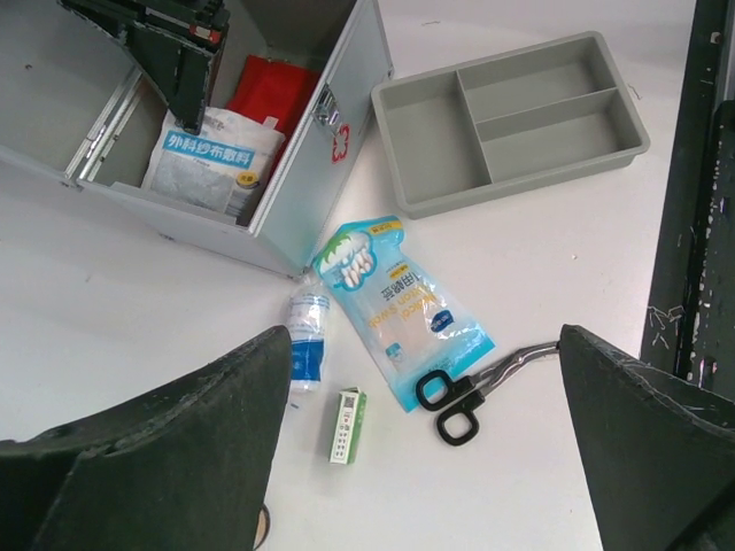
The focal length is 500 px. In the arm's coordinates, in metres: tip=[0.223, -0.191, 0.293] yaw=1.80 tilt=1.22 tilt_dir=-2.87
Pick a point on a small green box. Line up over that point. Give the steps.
Small green box: at (347, 426)
Where the gripper would land: (463, 409)
Offset right in the image: about -0.091 m
Offset up in the image: about -0.015 m
Image right, in the arm's axes = (cos(yaw), sin(yaw)) = (cos(1.80), sin(1.80)) = (-0.227, 0.974)
Image up, in the arm's axes = (-sin(yaw), cos(yaw)) = (-0.974, -0.227)
Move = offset right * image right + offset up * image up = -0.091 * (-0.227, 0.974) + (-0.015) * (-0.974, -0.227) = (0.035, -0.085) m
Target = tip + move = (0.223, -0.191) + (0.035, -0.085) = (0.258, -0.276) m
Distance to move = sqrt(0.035^2 + (-0.085)^2) = 0.092 m
Already lined up (within 0.02 m)? 0.092 >= 0.02, so no
